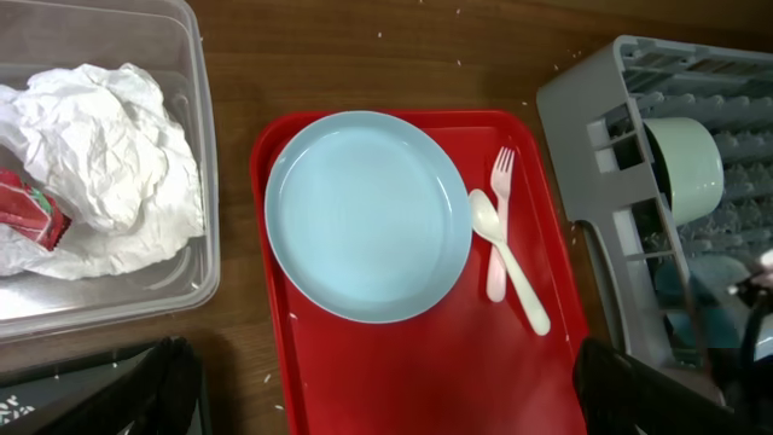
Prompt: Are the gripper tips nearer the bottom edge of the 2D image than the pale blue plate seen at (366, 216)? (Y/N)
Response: Y.

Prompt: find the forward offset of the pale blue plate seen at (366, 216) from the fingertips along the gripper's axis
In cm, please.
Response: Approximately 24.4cm.

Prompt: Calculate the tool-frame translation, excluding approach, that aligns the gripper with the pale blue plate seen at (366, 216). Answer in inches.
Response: It's 0.7in left and 3.2in down.

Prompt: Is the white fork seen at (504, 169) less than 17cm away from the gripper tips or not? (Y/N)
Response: N.

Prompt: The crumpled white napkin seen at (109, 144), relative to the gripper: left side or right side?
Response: Pretty sure it's left.

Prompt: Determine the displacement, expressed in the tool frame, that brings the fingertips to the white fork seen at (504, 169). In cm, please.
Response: It's 12.2cm right, 6.2cm down and 32.1cm forward in the gripper's frame.

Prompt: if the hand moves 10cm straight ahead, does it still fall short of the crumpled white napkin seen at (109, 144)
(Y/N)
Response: Y.

